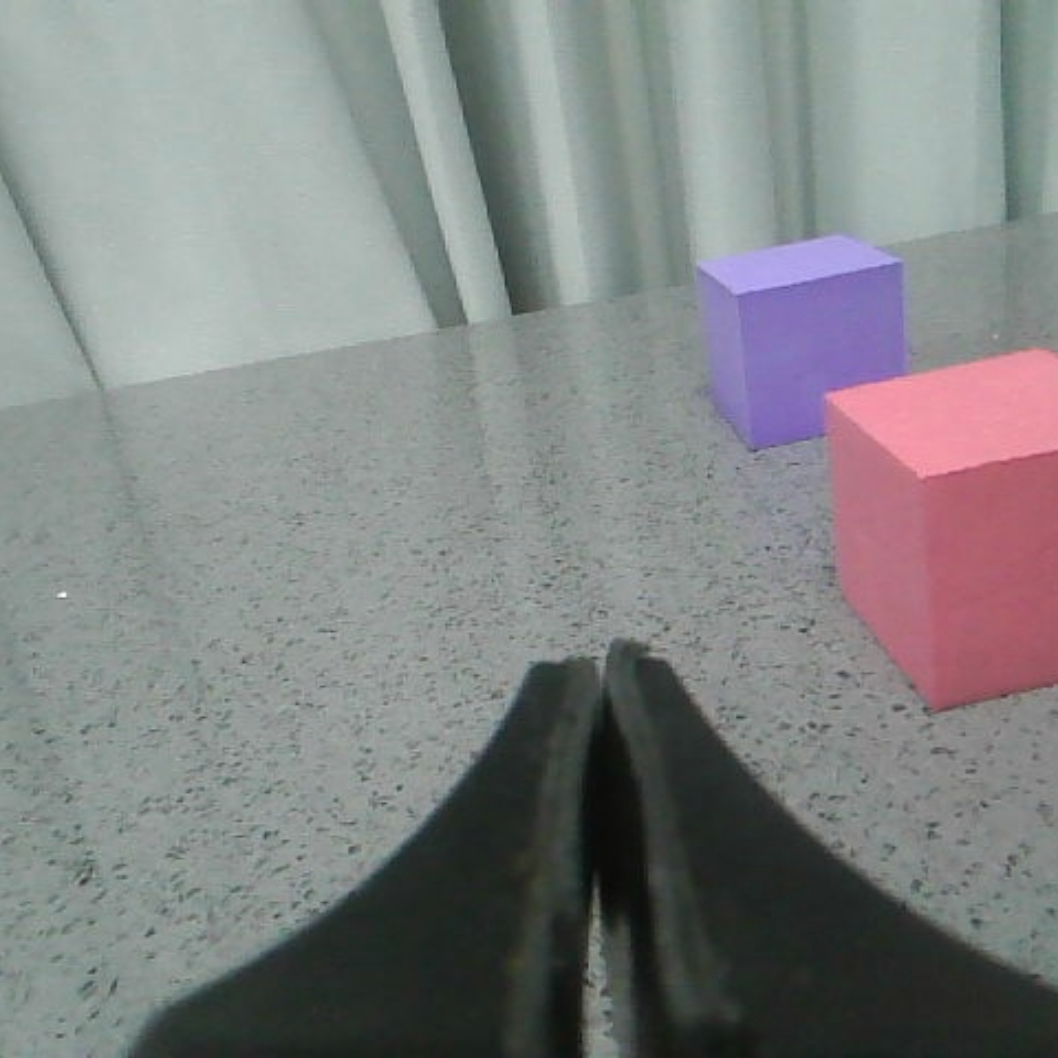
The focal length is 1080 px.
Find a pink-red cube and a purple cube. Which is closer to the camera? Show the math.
Pink-red cube: pixel (1015, 532), depth ≈ 22.9 cm
Purple cube: pixel (799, 336), depth ≈ 38.2 cm
Comparison: 22.9 < 38.2
Closer to the camera: pink-red cube
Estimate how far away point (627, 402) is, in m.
0.470
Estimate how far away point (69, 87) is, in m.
0.567
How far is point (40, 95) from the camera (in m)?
0.567
